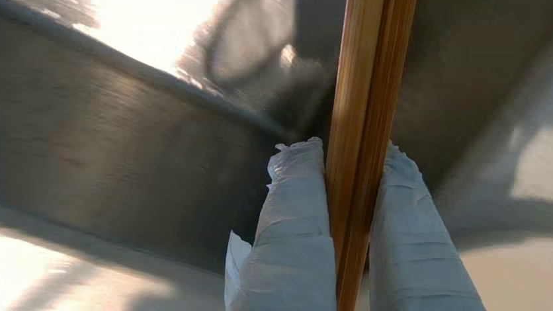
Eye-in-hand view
Give me the direct distance from the surface at <120, 260> to the surface at <101, 293>. Use millimeters. 20 millimetres.
Give me the direct distance from the surface at <59, 260> to the surface at <96, 285>. Use millimeters. 21 millimetres.
Give me the direct distance from the surface at <204, 266> to the surface at <16, 258>. Use millimeters. 84 millimetres.
Guess how far the surface at <59, 260> is from the lens. Use millimeters. 196 millimetres.
Depth of the surface at <96, 285> from the viewer? Use millimeters. 203 millimetres.
Distance of the surface at <120, 260> from camera < 270 millimetres? (Y/N) Y.
Depth estimate for the surface at <16, 258>, please. Use millimeters. 194 millimetres.
